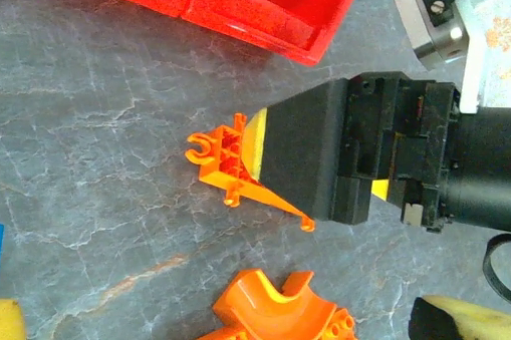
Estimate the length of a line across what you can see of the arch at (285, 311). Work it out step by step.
True size: about 6.6 cm
Edge pixels: (237, 275), (320, 337)
Size in pixels = sqrt((320 - 237)^2 + (337 - 275)^2) = 104 px
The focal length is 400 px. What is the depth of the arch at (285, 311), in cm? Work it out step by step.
Depth = focal length * true size / size in pixels = 400 * 6.6 / 104 = 25.4 cm
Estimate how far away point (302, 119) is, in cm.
16.9
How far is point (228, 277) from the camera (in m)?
0.240
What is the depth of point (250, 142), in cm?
19.4
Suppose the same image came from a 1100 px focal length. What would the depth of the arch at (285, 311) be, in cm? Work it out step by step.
Depth = focal length * true size / size in pixels = 1100 * 6.6 / 104 = 69.8 cm
